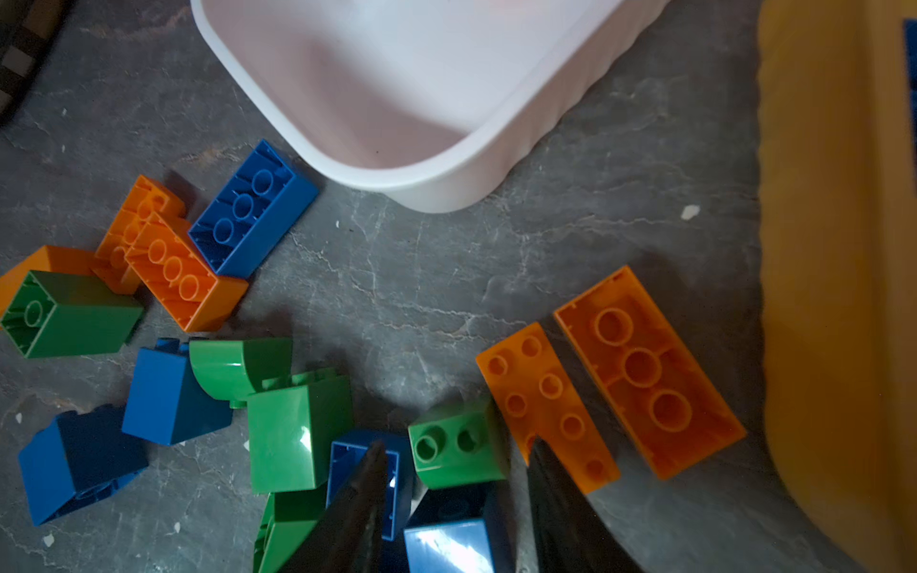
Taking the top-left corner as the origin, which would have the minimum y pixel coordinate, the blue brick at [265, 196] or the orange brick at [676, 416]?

the blue brick

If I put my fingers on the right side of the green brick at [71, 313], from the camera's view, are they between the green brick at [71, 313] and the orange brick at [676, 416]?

yes

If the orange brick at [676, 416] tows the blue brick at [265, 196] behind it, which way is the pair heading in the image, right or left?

right

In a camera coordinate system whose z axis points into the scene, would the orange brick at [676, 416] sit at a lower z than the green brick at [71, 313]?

yes

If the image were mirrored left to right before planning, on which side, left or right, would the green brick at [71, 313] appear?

right

